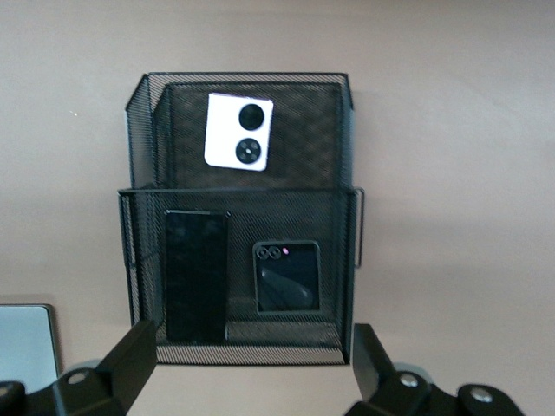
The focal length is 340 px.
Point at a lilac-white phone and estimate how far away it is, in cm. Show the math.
Position in the image: (239, 133)
Edges: (233, 168), (241, 97)
Span in pixels = √((241 - 233)² + (168 - 97)²) = 71 px
Real span ≈ 8.4 cm
Depth = focal length × real span / span in pixels = 340 × 8.4 / 71 = 40.2 cm
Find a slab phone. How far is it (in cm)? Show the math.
Position in the image: (197, 276)
Edges: (163, 276), (227, 278)
Span in pixels = √((227 - 163)² + (278 - 276)²) = 64 px
Real span ≈ 7.1 cm
Depth = focal length × real span / span in pixels = 340 × 7.1 / 64 = 37.7 cm
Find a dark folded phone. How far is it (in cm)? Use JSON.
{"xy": [288, 277], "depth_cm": 36.8}
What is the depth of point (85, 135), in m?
0.485
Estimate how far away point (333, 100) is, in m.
0.470
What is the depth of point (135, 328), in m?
0.140
